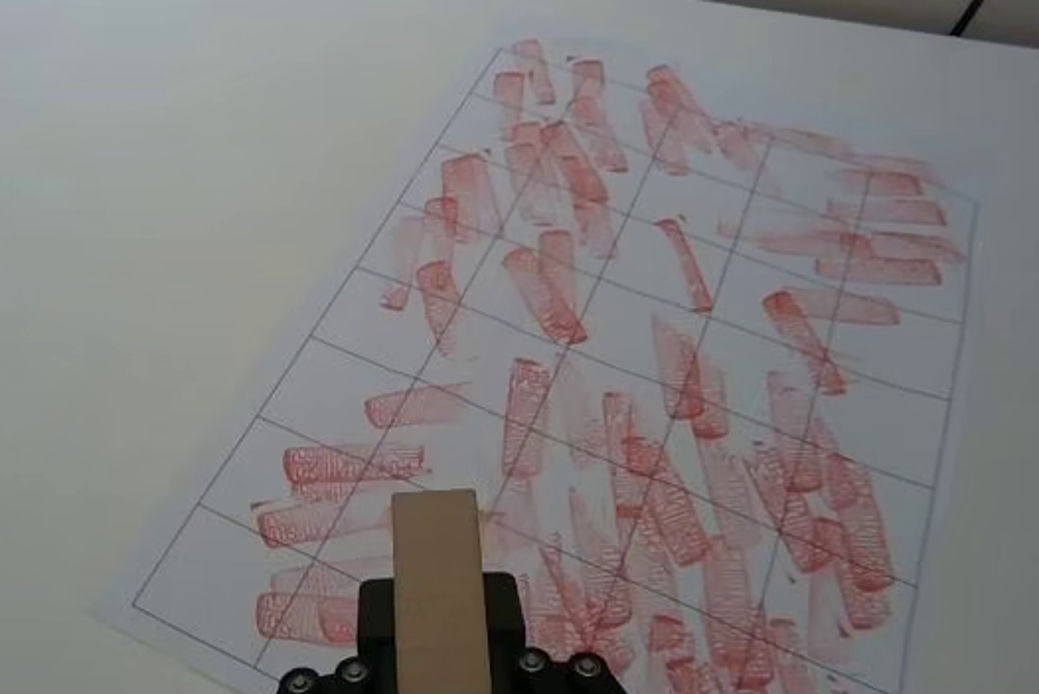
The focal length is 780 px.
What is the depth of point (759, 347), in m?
0.250
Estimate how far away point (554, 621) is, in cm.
20.6
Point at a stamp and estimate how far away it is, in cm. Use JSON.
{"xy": [439, 600], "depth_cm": 14.5}
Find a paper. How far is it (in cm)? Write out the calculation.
Position in the image: (696, 321)
Opposite edges: (310, 327), (929, 527)
Size in pixels = √((929 − 310)² + (527 − 327)²) = 651 px
Actual size ≈ 19.2 cm
Distance = focal length × actual size ÷ size in pixels = 780 × 19.2 ÷ 651 = 23.0 cm
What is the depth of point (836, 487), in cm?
22.6
